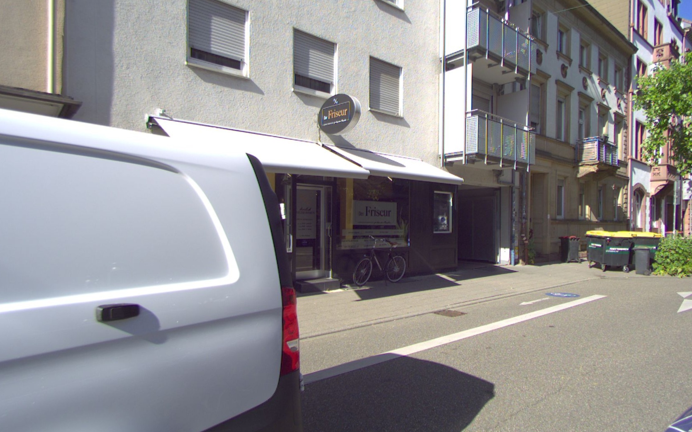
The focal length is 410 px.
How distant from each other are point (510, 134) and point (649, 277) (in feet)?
19.7

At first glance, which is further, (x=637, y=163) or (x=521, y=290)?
(x=637, y=163)

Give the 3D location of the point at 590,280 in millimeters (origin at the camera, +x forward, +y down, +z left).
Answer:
(11896, 1812, -7187)

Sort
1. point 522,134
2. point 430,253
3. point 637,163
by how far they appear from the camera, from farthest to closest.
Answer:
1. point 637,163
2. point 522,134
3. point 430,253

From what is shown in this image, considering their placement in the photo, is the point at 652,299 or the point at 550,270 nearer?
the point at 652,299

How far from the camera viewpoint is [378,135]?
10.5 meters

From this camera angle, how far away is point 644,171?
24.2 meters

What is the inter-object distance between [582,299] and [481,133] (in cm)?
472

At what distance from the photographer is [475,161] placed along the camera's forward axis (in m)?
12.3

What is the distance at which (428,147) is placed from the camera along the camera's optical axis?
38.6 feet

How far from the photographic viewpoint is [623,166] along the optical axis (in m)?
22.0

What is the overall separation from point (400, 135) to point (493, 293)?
4557 mm

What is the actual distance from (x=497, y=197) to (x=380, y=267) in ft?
23.2

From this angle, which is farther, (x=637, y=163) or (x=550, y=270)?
(x=637, y=163)

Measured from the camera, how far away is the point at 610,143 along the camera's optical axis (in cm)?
1814

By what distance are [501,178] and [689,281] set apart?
590 centimetres

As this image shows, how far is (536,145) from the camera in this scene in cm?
1306

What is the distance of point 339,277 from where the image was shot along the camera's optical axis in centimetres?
967

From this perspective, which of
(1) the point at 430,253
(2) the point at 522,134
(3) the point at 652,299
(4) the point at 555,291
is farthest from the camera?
(2) the point at 522,134

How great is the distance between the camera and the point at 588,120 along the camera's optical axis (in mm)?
19441

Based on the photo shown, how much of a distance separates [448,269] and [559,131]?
10.2 m

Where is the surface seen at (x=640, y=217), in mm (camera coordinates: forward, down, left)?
(24626, 71, -17888)

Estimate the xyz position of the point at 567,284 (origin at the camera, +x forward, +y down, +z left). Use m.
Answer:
(11.06, 1.79, -6.04)
